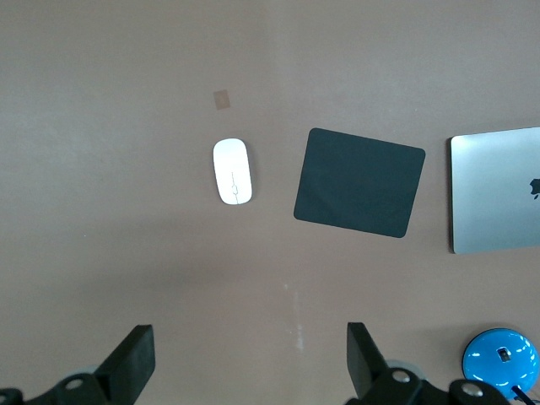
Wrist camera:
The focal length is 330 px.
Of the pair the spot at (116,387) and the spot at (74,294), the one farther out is the spot at (74,294).
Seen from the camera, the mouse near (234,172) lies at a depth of 56.7 cm.
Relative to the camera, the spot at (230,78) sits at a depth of 55.2 cm.
